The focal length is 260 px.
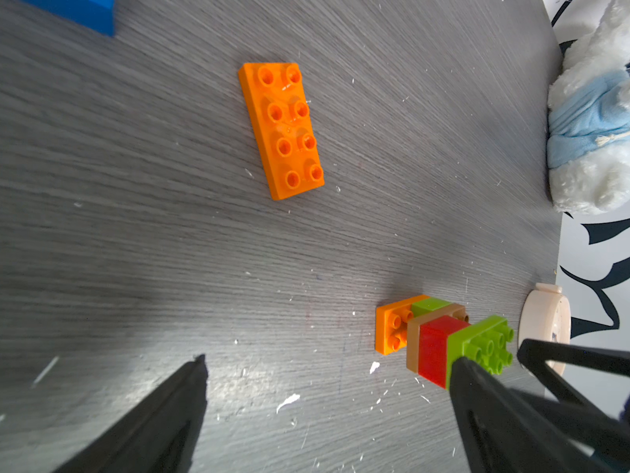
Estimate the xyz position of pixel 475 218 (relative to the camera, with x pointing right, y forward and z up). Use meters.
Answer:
(0.185, 0.297, 0.020)

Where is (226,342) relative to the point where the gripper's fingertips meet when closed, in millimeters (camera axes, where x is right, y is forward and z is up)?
(-48, 41, -3)

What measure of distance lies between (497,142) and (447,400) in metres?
0.292

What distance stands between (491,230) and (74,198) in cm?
38.7

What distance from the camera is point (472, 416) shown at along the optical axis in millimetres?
84

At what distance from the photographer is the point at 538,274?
0.460 metres

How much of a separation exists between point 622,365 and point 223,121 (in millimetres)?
258

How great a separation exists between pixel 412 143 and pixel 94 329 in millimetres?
230

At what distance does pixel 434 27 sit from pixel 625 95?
0.327 m

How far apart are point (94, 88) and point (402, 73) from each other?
0.200m

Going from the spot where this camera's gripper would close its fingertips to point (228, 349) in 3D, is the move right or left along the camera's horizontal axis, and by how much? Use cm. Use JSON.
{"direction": "left", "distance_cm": 4.8}

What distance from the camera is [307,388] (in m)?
0.170

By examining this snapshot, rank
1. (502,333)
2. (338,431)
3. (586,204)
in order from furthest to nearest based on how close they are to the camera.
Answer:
(586,204)
(338,431)
(502,333)

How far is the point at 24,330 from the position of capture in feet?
0.316

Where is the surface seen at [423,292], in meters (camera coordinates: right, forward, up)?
(0.101, 0.242, -0.048)

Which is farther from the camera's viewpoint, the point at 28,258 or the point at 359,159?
the point at 359,159

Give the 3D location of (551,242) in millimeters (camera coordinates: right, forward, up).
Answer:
(471, 508, -11)

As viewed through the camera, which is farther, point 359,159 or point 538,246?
point 538,246

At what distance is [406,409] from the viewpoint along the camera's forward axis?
23.5 cm

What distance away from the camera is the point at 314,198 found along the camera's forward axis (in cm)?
16.4

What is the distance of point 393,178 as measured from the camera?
208mm

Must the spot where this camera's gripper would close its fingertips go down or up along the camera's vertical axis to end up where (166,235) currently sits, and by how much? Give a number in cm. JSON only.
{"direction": "up", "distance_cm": 4.8}

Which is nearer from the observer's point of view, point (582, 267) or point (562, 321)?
point (562, 321)

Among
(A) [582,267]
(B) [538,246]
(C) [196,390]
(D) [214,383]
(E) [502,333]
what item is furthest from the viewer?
(A) [582,267]

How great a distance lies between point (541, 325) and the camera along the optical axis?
383mm

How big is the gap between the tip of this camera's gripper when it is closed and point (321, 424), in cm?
10.7

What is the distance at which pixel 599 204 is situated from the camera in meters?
0.381
